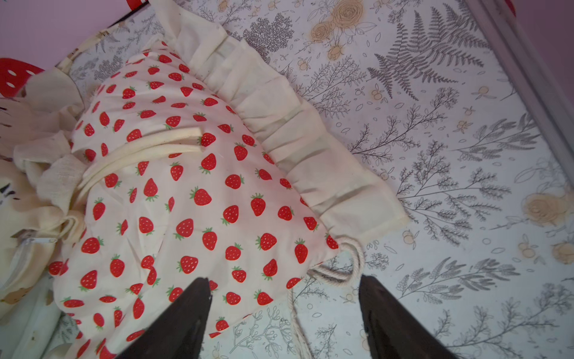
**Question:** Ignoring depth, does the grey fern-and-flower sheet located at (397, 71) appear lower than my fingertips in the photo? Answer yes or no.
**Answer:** no

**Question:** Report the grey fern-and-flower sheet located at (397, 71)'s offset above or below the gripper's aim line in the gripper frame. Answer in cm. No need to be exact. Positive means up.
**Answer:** 9

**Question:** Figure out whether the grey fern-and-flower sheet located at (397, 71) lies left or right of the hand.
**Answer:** right

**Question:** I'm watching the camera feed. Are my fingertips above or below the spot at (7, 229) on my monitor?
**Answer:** below

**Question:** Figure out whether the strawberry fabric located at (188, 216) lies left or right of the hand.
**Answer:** left

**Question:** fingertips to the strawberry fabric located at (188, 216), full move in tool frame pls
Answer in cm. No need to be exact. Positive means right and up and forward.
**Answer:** (-10, -3, 10)

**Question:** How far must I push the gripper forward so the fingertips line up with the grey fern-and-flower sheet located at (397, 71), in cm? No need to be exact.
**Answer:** 22

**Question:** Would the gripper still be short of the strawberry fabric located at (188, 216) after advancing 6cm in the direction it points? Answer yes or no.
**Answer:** yes

